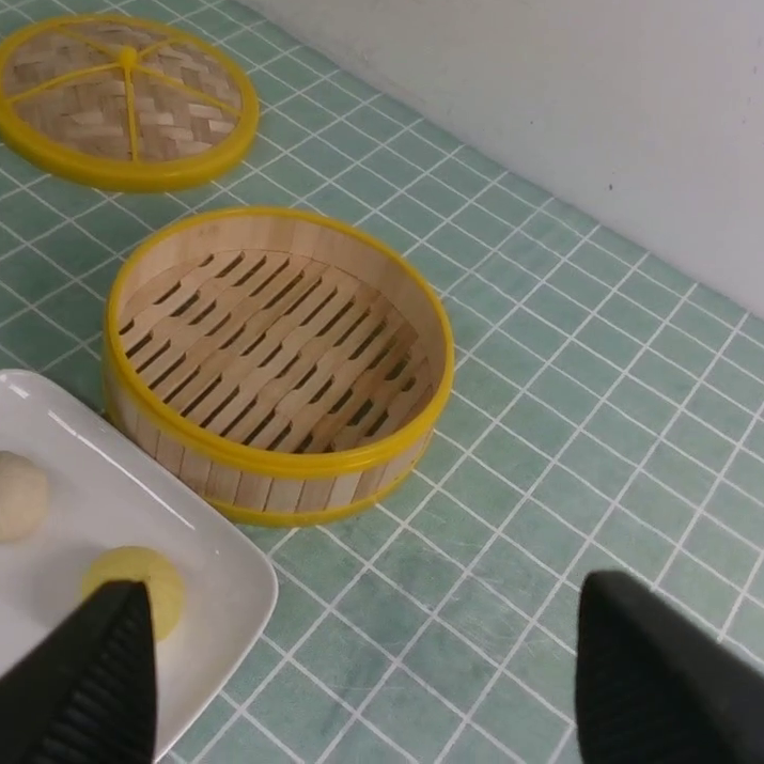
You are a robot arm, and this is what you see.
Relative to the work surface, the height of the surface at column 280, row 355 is 2.6 centimetres.
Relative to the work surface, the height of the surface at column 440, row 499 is 0.0 centimetres.
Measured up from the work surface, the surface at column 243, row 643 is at 2.3 centimetres.
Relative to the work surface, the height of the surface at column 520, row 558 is 0.0 centimetres.
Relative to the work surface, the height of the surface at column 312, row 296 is 2.7 centimetres.
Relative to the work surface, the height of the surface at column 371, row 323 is 2.7 centimetres.
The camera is 49.5 centimetres above the work surface.
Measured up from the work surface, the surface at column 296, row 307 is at 2.5 centimetres.
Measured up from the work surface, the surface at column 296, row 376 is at 2.6 centimetres.
